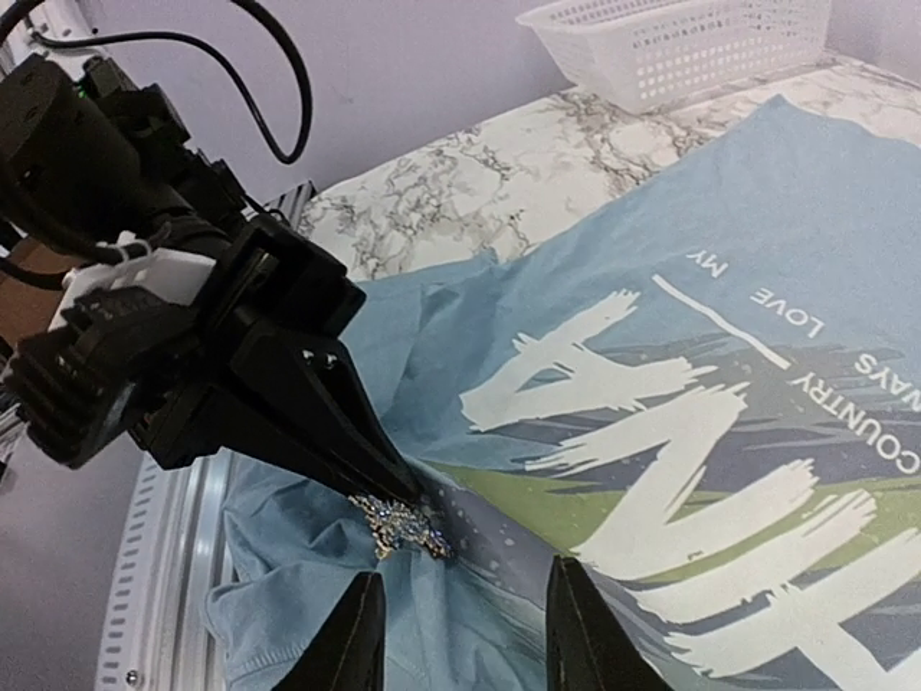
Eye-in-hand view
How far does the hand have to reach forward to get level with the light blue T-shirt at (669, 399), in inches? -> It's 4.7 in.
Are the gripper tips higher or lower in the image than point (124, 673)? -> The gripper tips are higher in the image.
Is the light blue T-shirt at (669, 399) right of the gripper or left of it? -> I'm going with right.
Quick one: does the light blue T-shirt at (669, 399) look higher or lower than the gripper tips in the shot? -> In the shot, the light blue T-shirt at (669, 399) appears higher than the gripper tips.
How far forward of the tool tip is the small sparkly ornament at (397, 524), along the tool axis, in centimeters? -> I'd say 5.6 cm.
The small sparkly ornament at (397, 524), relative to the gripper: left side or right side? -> My answer: left.
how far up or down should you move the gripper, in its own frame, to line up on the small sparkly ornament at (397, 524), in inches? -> The gripper should go 1.5 in down.
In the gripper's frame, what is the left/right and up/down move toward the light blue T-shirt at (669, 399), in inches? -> Shift 4.0 in right and 1.2 in down.
